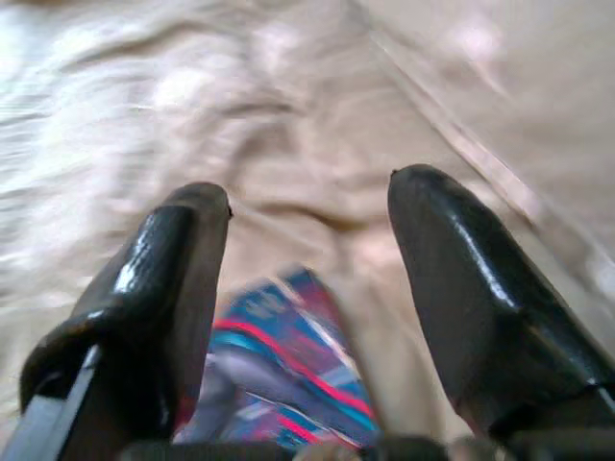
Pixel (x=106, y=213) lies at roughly 34.0 cm from the camera.
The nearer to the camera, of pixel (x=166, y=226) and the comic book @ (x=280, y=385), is pixel (x=166, y=226).
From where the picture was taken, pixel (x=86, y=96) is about 47.3 cm away.
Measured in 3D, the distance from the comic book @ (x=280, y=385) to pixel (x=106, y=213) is 22.8 cm.
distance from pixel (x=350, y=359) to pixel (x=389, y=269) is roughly 6.9 cm
